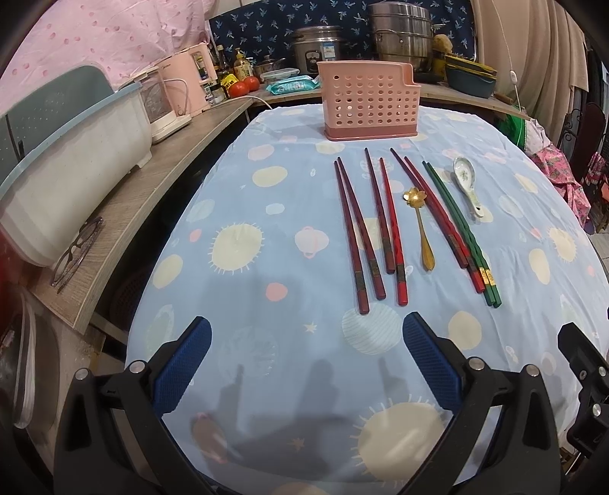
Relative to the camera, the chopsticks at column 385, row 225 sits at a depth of 0.238 metres.
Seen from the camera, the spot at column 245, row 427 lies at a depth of 0.130 metres.
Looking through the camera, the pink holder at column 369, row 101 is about 0.333 metres away.
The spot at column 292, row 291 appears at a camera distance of 0.206 metres.
